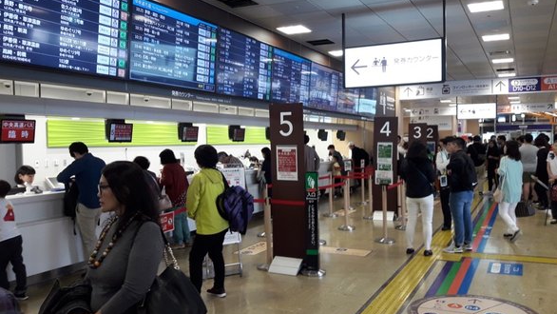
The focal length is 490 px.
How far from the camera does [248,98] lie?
8268 mm

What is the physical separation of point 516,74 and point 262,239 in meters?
11.5

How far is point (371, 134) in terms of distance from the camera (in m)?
16.4

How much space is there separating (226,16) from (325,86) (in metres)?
3.84

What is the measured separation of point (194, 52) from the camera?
22.7 feet

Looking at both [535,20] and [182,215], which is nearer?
[182,215]

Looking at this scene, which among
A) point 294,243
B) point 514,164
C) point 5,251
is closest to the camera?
point 5,251

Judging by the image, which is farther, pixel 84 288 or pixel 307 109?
pixel 307 109

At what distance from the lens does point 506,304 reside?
446cm

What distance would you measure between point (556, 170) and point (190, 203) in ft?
21.6

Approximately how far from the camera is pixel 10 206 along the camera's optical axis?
4914 mm

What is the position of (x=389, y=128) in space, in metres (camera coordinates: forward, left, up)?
(8.30, -1.90, 0.48)

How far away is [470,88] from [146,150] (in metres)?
9.27

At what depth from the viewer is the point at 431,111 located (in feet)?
78.2

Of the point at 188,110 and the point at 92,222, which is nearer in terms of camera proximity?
the point at 92,222

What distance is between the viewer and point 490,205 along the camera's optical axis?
431 inches

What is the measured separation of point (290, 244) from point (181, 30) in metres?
3.24

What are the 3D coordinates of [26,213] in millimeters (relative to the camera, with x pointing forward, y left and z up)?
(5345, 2748, -616)

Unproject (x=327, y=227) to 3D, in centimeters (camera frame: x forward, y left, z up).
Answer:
(859, -87, -125)

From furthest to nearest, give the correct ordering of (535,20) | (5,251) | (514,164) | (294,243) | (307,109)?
(307,109) → (535,20) → (514,164) → (294,243) → (5,251)

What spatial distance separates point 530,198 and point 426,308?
25.4 ft

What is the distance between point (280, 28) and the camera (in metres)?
9.19

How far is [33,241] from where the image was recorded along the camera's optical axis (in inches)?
212
